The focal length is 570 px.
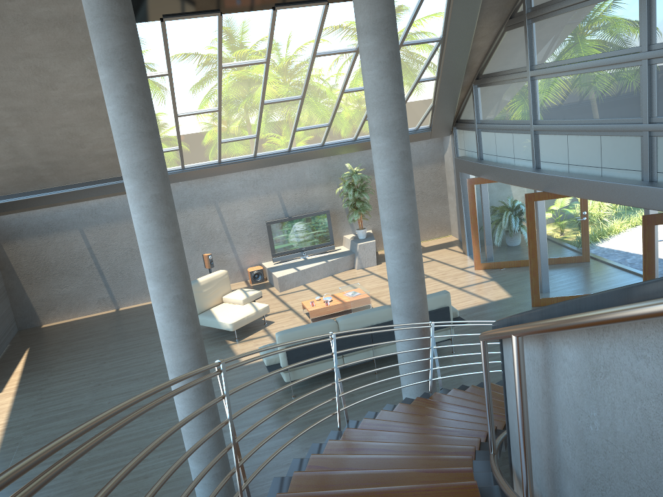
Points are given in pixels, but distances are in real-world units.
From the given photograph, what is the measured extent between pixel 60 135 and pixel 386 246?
21.9 ft

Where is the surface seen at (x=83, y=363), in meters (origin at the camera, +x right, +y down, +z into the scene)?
(-4.45, 2.07, 10.32)

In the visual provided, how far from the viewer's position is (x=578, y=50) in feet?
27.2

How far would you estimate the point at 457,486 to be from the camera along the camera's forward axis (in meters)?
2.68

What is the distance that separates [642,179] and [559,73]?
222 centimetres

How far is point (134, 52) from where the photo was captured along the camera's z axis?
471 cm

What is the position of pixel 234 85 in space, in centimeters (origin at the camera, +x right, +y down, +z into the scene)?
(-161, -271, 953)

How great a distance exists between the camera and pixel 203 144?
11.2 meters

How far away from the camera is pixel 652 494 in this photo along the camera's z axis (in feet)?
4.82

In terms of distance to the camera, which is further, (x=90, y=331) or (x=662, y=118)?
(x=90, y=331)

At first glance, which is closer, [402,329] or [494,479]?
[494,479]

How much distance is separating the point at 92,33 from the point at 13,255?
9473mm

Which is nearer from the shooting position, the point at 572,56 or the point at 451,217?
the point at 572,56

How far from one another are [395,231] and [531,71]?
17.5 ft

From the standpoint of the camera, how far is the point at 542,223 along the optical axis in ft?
31.1

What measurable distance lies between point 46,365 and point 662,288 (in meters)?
11.2

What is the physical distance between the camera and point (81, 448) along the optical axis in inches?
44.1

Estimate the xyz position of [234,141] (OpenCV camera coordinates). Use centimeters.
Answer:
(-193, -212, 1138)

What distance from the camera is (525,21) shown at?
9337 millimetres

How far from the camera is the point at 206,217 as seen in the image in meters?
13.5

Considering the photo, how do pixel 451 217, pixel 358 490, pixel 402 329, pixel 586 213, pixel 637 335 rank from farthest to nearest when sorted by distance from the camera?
pixel 451 217
pixel 586 213
pixel 402 329
pixel 358 490
pixel 637 335

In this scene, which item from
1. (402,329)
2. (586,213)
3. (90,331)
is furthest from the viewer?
(90,331)

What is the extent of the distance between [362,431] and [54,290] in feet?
35.5
